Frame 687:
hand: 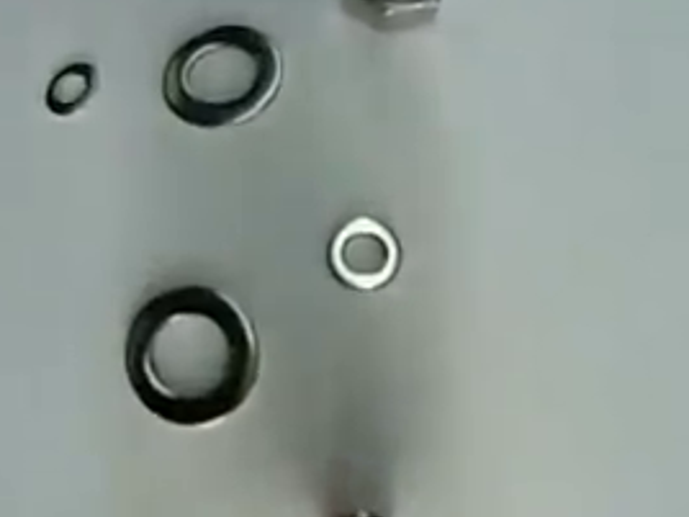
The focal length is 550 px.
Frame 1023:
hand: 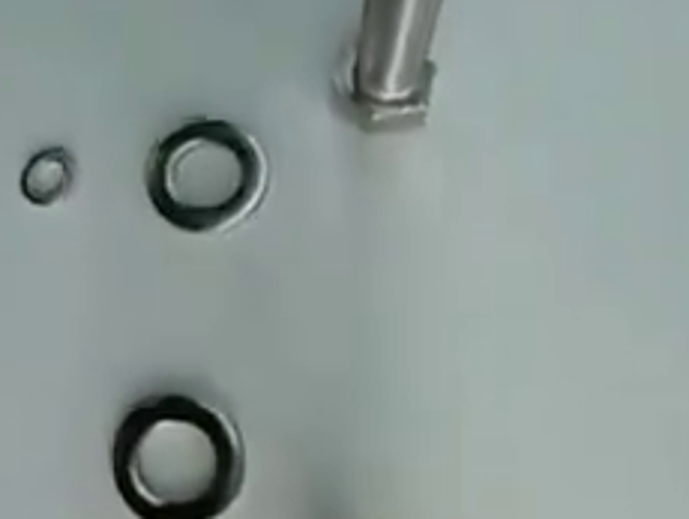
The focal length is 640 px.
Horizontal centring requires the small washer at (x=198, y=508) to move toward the right.
